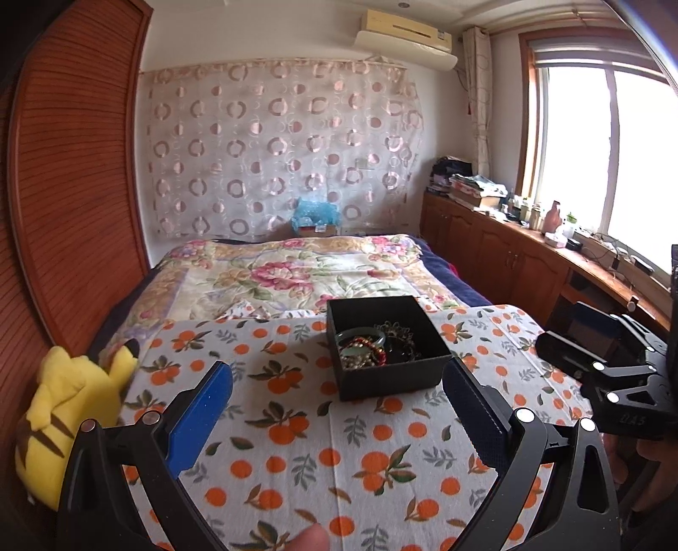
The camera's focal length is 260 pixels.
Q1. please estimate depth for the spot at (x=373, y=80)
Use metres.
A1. roughly 1.573 m

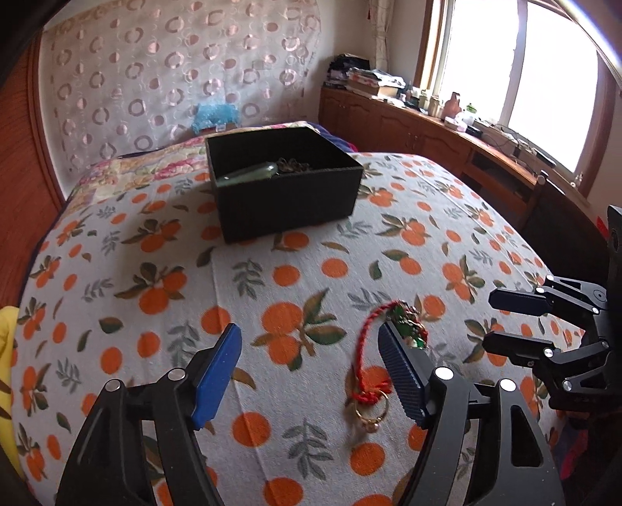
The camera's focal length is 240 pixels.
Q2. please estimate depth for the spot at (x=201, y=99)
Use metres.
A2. roughly 1.421 m

